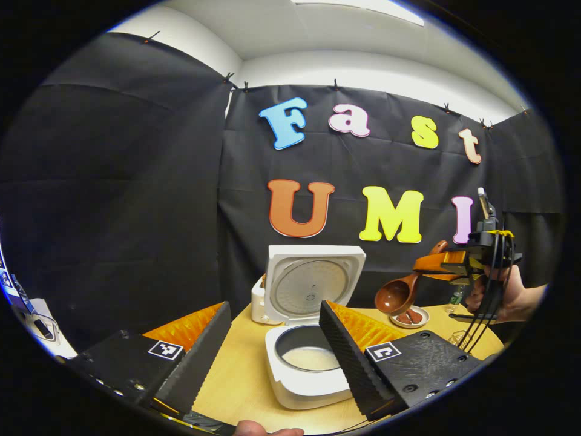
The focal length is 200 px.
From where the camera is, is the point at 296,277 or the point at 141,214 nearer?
the point at 296,277

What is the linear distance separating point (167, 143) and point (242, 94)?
23.38 inches

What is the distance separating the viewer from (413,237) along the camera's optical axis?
2.598ft

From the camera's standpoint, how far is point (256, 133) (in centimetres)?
88.6

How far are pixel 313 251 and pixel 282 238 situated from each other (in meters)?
0.52

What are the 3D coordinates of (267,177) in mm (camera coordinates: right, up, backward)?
(-106, 216, -886)

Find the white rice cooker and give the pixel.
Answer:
(307,381)

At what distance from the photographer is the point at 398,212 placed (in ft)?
2.66

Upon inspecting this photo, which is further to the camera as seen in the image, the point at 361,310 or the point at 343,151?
the point at 343,151

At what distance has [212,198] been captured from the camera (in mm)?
819

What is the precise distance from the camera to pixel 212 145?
2.589 feet

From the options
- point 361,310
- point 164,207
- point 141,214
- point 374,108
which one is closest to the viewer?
point 141,214

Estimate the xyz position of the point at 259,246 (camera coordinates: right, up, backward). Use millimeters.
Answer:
(-144, -148, -877)

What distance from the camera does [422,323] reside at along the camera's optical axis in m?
0.51

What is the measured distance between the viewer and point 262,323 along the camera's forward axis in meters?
0.58

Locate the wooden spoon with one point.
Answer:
(396, 295)

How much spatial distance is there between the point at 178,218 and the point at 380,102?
1187 millimetres

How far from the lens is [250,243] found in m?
0.88

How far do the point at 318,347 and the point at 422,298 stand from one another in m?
0.73
